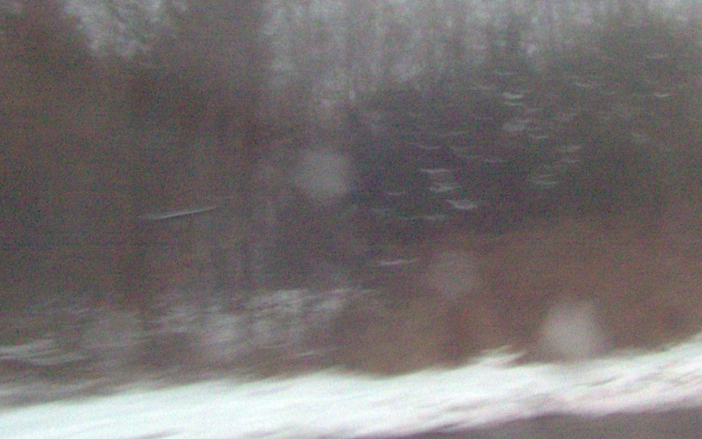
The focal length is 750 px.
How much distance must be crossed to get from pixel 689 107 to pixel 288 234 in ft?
21.4

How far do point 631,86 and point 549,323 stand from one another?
5.66 metres

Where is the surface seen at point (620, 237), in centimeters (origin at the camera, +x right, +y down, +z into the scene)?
(332, 21, 916)

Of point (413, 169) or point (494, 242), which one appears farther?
point (413, 169)

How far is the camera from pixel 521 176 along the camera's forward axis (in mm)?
10802

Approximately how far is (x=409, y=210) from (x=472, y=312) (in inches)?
139

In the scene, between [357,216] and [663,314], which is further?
[357,216]

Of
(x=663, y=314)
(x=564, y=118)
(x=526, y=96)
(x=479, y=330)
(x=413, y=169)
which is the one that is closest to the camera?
(x=479, y=330)

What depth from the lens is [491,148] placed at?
35.1ft

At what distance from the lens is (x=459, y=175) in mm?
10895

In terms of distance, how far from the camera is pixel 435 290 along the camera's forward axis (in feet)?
25.0

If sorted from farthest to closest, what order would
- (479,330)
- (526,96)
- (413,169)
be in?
1. (526,96)
2. (413,169)
3. (479,330)

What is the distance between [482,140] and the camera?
427 inches

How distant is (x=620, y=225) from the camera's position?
9.18 m

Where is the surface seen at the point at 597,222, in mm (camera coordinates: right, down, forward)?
(3279, 39, 9881)

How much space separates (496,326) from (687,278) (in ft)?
10.2

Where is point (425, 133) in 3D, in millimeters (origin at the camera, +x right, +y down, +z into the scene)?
(1174, -1275, 11576)

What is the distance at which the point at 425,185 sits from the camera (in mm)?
11428

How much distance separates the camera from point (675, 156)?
10.8 metres

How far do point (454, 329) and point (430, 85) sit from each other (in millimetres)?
7192

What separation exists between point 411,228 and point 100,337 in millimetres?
4801

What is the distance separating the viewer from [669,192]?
10.8 metres

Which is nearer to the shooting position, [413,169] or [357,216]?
[413,169]
